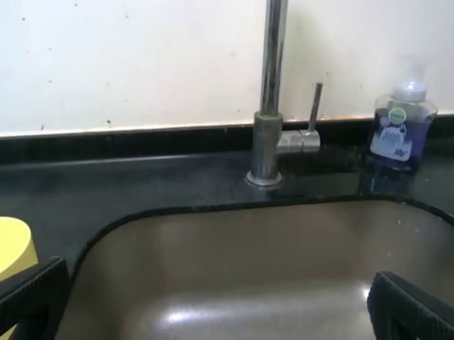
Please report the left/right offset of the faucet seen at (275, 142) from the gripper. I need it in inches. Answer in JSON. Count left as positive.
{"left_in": -2.7}
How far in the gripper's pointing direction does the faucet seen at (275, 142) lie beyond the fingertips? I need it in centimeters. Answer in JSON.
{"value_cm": 31.5}
